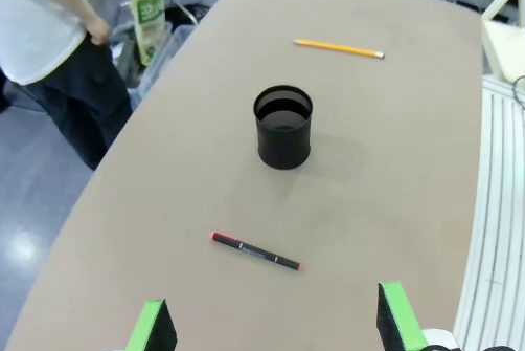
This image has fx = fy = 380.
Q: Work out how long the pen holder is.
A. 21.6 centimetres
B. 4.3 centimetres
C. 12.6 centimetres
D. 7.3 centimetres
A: C
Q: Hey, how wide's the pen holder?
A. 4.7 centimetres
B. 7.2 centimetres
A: B
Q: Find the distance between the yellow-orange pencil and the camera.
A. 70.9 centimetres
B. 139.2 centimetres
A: A
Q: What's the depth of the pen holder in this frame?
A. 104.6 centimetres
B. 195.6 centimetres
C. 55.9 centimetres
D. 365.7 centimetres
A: C
